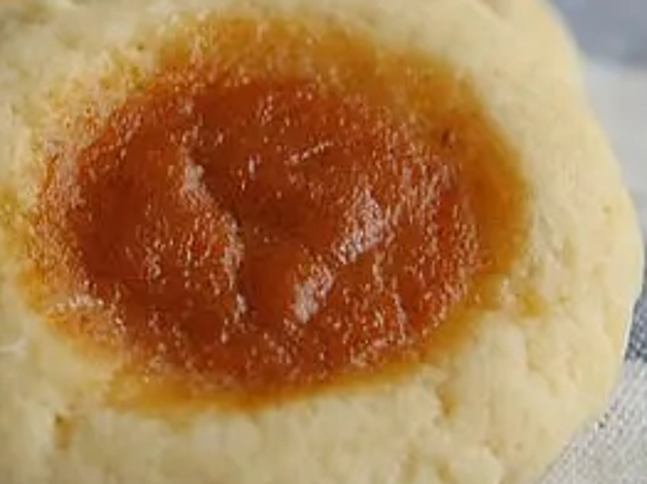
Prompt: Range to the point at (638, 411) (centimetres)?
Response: Roughly 27 cm

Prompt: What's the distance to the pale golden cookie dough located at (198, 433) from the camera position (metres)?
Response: Roughly 0.25 m

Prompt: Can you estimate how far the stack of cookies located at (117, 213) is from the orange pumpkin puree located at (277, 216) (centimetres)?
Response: Roughly 1 cm

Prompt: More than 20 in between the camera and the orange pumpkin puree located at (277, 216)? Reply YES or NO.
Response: NO

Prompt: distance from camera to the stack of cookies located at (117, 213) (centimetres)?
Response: Roughly 26 cm

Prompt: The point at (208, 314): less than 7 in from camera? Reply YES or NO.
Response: NO

